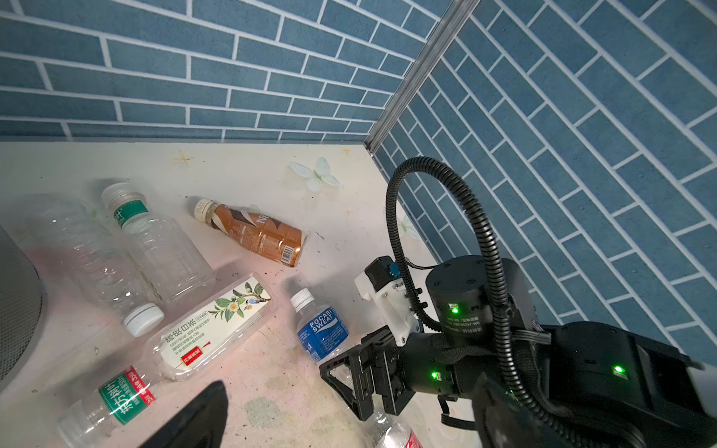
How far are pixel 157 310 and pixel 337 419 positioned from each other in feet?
0.872

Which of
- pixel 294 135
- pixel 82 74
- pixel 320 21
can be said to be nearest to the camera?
pixel 82 74

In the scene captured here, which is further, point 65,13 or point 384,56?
point 384,56

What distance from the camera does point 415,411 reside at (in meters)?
0.414

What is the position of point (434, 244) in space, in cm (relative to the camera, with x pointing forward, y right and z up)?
(71.0, 24.2, 0.0)

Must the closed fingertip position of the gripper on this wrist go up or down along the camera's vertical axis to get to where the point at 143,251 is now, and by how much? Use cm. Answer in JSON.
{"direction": "up", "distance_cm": 4.4}

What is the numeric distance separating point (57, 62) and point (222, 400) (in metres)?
0.459

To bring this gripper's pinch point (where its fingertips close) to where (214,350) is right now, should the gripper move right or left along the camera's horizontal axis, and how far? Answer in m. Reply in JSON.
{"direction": "left", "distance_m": 0.145}

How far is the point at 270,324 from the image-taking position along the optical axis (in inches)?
14.59

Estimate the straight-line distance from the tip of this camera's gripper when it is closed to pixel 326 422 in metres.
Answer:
0.308

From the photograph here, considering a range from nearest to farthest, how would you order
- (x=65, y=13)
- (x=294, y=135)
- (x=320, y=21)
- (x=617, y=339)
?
(x=617, y=339)
(x=65, y=13)
(x=320, y=21)
(x=294, y=135)

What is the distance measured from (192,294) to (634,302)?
69.6 centimetres

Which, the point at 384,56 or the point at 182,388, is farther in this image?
the point at 384,56

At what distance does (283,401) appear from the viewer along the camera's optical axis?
332 mm

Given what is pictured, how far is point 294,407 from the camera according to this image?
33.5 cm

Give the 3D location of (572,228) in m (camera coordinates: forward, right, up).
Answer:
(0.475, 0.424, 0.029)

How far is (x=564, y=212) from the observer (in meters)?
0.478

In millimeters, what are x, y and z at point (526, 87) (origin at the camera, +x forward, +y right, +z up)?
(480, 341, 281)

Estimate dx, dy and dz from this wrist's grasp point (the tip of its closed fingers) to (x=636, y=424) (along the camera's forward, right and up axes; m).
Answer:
(0.054, 0.172, -0.048)

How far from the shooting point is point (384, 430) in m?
0.356

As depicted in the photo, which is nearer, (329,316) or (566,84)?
(329,316)

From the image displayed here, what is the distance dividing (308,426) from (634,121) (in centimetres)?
64.5

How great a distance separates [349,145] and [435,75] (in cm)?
25.9

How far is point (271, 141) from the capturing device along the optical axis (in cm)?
57.6

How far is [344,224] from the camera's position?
539mm

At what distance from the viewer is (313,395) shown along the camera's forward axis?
35.3cm

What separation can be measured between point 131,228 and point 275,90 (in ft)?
1.102
